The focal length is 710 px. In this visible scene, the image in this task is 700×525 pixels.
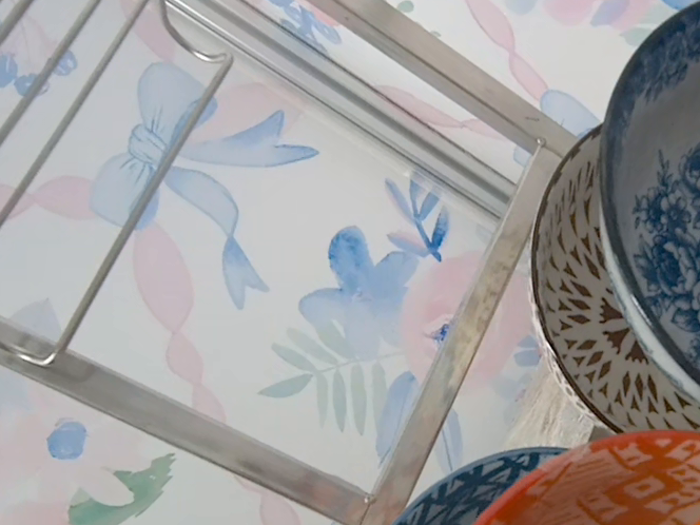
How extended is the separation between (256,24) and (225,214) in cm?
15.6

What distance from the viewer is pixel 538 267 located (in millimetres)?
216

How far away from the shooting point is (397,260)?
0.715 m

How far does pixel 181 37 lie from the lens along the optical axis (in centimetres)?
72.6

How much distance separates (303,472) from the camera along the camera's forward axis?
0.248 m

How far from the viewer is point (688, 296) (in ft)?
0.648

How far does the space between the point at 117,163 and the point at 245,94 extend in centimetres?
12.1

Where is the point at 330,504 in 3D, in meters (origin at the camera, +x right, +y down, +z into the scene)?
(-0.006, 0.078, 0.247)

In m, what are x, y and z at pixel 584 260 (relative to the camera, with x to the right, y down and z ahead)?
(0.072, -0.001, 0.213)

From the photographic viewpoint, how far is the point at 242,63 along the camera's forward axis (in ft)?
2.387

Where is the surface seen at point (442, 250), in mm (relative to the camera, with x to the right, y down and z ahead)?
(95, -10, 722)

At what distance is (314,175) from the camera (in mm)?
719

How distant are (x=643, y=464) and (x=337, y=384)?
0.554 meters

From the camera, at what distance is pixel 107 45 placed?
709mm

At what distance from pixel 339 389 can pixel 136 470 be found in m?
0.176

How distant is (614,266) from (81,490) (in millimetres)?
585

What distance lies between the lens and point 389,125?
708 mm

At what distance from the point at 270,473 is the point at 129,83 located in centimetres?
53.1
